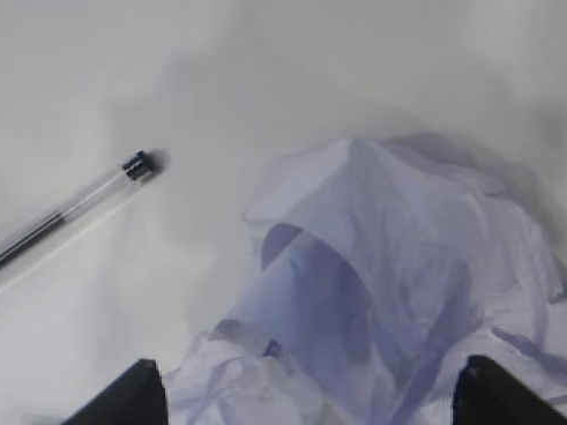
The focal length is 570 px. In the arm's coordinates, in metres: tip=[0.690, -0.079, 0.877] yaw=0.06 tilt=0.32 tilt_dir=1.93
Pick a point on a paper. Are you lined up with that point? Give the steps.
Paper: pixel (390, 348)
Where the gripper would land: (306, 373)
Offset right in the image ≈ 0.018 m
Offset up in the image ≈ 0.003 m
Image right, in the arm's axes = (cos(yaw), sin(yaw)) = (cos(0.06), sin(0.06)) = (0.998, 0.060)
Image up, in the arm's axes = (-sin(yaw), cos(yaw)) = (-0.060, 0.998)
Move = offset right * image right + offset up * image up = 0.018 * (0.998, 0.060) + 0.003 * (-0.060, 0.998) = (0.018, 0.004) m
Goal = tip + move = (0.690, -0.079) + (0.018, 0.004) = (0.708, -0.075) m
Distance to move = sqrt(0.018^2 + 0.004^2) = 0.018 m
Lined up (within 0.02 m)? 0.018 < 0.02, so yes
